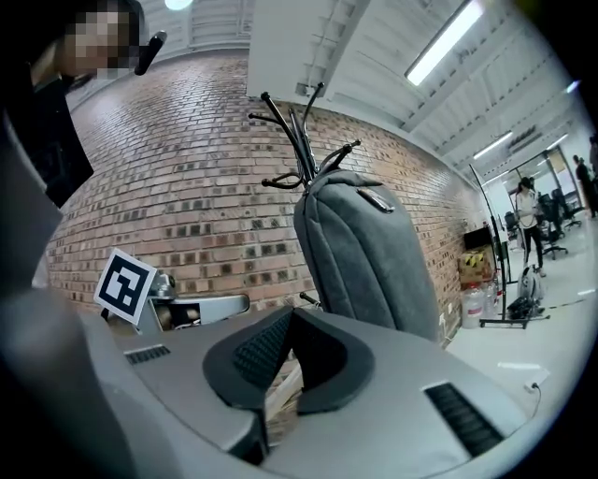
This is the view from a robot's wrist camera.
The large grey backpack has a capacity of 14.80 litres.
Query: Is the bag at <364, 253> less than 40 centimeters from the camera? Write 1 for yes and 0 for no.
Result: 1
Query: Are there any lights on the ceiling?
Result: Yes, there are lights on the ceiling.
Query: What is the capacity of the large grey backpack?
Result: 14.80 litres
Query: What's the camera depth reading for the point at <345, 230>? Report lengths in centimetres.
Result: 16.9 centimeters
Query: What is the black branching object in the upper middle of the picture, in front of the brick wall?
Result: A coat rack
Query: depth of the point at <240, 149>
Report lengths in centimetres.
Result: 69.4 centimeters
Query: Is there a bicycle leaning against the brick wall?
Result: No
